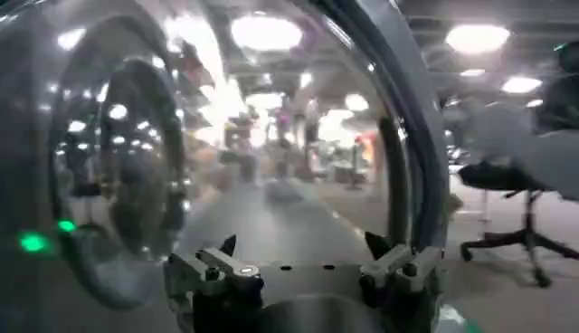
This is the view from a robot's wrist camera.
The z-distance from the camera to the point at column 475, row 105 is 23.3 in.
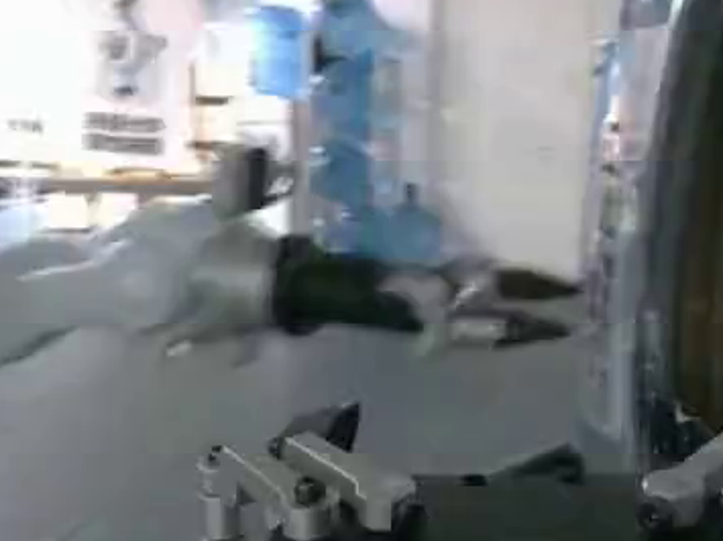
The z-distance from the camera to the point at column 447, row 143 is 127.5 in.
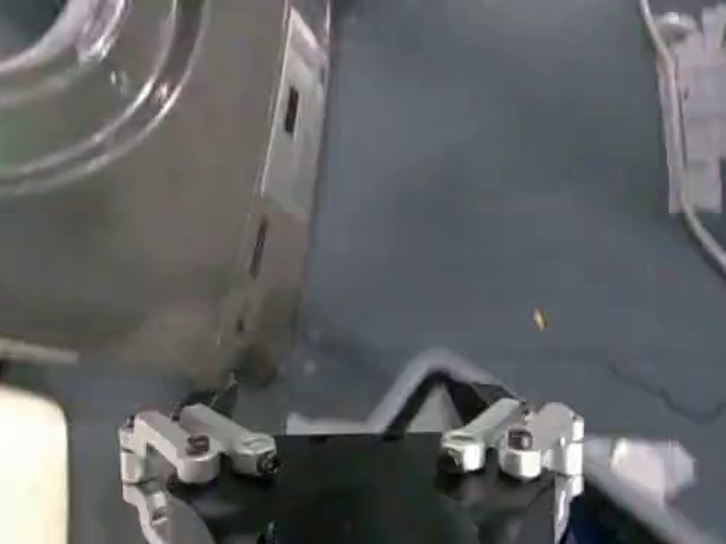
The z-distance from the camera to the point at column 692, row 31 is 19.8 in.
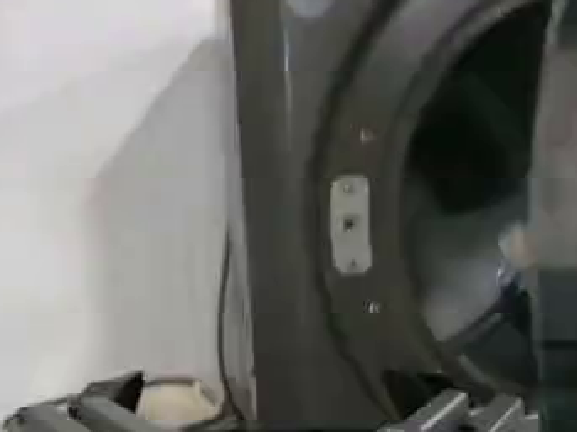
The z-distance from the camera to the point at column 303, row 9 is 18.8 in.
